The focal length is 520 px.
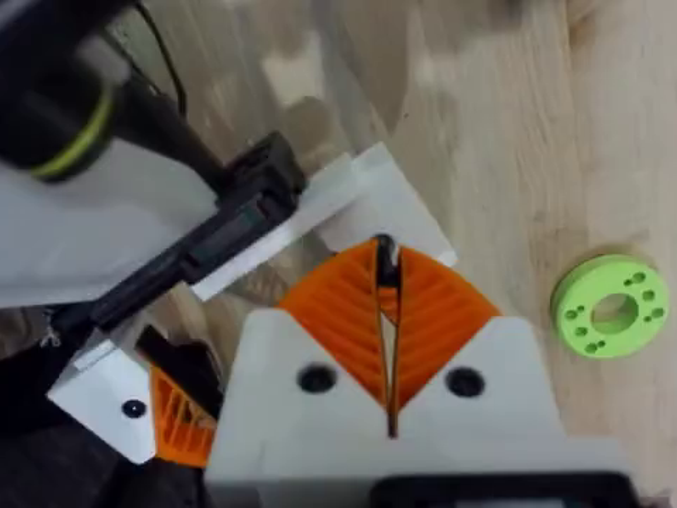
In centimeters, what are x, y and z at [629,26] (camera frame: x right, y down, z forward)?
(19.0, -14.9, 32.1)

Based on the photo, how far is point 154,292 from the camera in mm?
194

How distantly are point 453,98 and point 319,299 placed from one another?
0.749 ft

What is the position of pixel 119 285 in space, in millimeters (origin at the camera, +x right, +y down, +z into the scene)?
(-76, 11, 185)

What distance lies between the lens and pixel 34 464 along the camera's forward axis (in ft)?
5.183

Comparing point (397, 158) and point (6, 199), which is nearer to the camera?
point (6, 199)

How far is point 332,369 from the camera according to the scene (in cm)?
14.3

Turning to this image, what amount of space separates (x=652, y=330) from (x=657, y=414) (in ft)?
0.382

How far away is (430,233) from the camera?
0.202 metres

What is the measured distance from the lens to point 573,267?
0.396 meters

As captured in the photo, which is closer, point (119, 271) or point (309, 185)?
point (119, 271)

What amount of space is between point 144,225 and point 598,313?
37.7 cm

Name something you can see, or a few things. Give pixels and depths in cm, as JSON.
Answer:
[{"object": "thin dark screw", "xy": [384, 260], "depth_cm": 19.3}]

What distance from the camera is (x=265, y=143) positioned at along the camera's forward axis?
0.215 meters

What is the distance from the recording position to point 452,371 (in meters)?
0.142

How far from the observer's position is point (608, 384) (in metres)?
0.445

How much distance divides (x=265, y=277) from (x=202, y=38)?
17.4 cm

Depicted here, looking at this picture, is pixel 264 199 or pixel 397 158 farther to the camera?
pixel 397 158
